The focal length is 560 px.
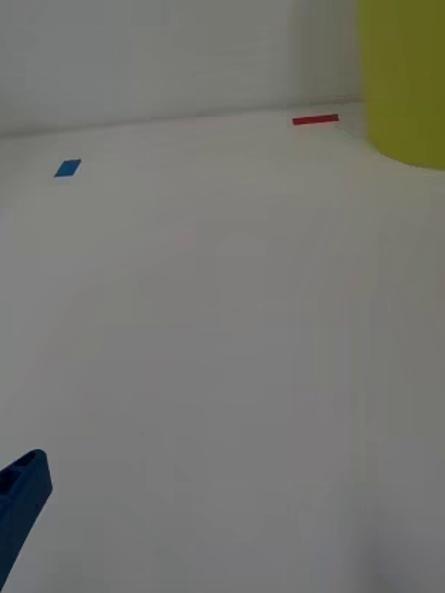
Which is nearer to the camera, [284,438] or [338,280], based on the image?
[284,438]

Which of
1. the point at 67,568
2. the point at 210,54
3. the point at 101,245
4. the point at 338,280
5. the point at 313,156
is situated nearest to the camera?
the point at 67,568

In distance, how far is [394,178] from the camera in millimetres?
436

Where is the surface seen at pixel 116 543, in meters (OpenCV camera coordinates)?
(-0.039, 0.092, 0.209)

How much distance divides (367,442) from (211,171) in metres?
0.318

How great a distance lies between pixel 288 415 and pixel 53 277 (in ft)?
0.677

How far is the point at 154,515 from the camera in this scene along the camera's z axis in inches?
8.53

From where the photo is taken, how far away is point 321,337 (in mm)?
293

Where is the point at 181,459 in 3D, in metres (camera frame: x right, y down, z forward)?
(-0.017, 0.069, 0.238)

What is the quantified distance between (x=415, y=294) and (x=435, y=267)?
3.3 centimetres

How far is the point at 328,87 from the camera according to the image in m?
0.579

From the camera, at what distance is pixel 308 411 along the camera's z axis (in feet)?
0.822

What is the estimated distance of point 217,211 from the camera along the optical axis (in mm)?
429

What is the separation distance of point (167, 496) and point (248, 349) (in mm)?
94

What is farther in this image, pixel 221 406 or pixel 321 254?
pixel 321 254

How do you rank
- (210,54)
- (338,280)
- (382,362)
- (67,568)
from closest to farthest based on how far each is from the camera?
(67,568)
(382,362)
(338,280)
(210,54)

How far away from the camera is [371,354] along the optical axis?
0.276 m

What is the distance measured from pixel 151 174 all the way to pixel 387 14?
0.231 meters

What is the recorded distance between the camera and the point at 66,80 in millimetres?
596

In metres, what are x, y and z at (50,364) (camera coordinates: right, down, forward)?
(-0.092, 0.036, 0.307)

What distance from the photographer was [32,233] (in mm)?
440

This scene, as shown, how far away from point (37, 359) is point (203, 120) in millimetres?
374

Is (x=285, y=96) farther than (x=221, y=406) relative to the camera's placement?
Yes
